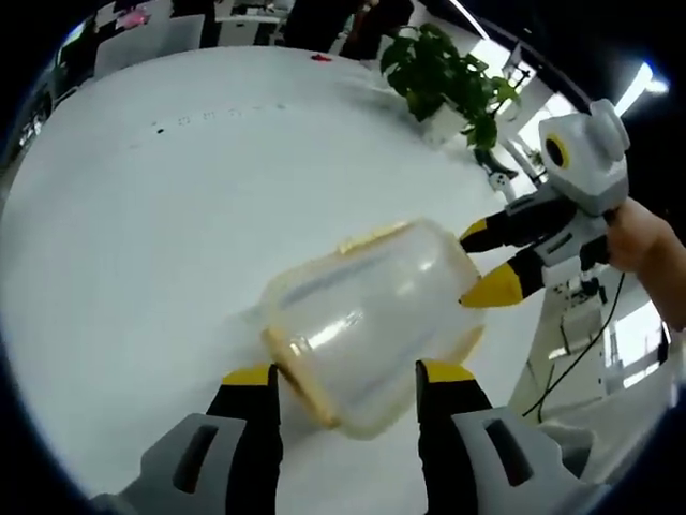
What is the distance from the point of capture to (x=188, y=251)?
168 mm

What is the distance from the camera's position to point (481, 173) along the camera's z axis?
1.890 feet

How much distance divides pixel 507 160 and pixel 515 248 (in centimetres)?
89.3

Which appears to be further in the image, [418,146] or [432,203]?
[418,146]

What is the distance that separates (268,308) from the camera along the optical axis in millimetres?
173

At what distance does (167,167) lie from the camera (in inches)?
7.50

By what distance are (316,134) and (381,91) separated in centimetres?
45.4

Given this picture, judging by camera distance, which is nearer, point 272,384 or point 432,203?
point 272,384

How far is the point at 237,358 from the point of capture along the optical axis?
0.149 m

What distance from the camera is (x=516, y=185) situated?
30.24 inches

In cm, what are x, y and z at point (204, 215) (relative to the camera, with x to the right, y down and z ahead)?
(-14.4, -4.3, 19.0)

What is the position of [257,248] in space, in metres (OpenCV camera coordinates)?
(-0.085, -0.010, 0.199)

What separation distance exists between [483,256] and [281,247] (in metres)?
0.333

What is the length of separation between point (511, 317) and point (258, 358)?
0.392 m

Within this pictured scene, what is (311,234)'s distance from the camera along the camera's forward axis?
0.755ft

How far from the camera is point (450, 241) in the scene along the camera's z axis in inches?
7.96

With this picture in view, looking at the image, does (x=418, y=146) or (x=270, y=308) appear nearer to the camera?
(x=270, y=308)

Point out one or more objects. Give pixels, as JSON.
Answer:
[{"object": "smooth white table", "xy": [139, 215]}]
